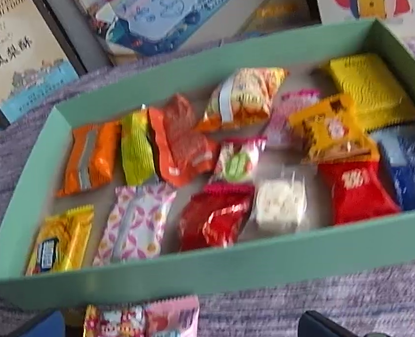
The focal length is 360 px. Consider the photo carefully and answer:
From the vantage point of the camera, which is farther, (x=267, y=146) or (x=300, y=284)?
(x=267, y=146)

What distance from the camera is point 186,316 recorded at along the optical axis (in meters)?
0.224

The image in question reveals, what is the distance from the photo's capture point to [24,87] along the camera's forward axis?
0.527 metres

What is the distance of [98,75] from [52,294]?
0.380 metres

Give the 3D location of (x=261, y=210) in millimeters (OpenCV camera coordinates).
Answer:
(37, 28, 247)

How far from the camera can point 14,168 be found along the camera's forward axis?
0.452 meters

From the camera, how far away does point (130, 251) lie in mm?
270

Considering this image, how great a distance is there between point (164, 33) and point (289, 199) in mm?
358

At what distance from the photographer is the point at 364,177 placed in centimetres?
23.7

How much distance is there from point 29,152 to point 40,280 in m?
0.293

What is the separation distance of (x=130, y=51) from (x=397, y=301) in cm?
48.4

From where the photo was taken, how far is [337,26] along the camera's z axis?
33.1 cm

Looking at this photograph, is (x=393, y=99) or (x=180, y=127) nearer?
(x=393, y=99)

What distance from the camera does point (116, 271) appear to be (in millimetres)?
212

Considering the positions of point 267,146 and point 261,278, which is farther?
point 267,146

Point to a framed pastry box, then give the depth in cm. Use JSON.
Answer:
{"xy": [19, 55], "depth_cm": 50.4}

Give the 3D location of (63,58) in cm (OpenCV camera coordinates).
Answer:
(-22.6, -18.5, 53.4)

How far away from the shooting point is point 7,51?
1.614ft
